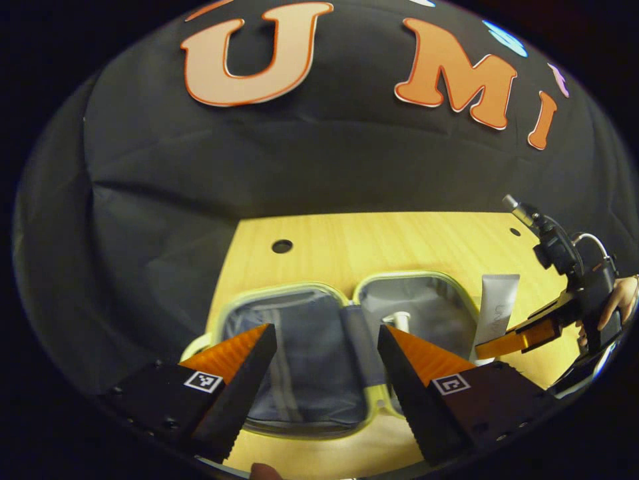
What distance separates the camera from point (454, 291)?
1.212 ft

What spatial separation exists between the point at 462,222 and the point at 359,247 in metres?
0.444

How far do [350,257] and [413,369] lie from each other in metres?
0.458

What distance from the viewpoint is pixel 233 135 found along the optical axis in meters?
0.417

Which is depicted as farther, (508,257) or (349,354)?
(508,257)

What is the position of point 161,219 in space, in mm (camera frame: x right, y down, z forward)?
(-522, -79, 559)

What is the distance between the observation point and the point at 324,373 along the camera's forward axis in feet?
0.880

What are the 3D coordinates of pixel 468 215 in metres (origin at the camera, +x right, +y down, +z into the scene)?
(0.597, -0.115, 0.699)

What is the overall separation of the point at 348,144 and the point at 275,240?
35.1cm

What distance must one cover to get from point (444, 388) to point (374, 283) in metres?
0.348

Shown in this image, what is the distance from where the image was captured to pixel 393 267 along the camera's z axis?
50.8 centimetres

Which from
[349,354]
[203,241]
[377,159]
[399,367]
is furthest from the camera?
[203,241]

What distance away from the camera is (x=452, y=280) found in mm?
376

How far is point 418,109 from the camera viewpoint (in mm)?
368

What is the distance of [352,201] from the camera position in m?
0.623

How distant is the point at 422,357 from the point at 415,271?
344mm

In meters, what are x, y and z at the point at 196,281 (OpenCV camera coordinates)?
(-0.483, 0.181, 0.722)

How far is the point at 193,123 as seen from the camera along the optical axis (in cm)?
36.4

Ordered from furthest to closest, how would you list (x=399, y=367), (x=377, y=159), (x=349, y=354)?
(x=377, y=159) → (x=349, y=354) → (x=399, y=367)

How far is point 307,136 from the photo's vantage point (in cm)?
44.9

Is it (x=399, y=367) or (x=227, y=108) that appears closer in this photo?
(x=399, y=367)

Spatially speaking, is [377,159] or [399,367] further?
[377,159]

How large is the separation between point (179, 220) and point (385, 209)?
68.4 cm
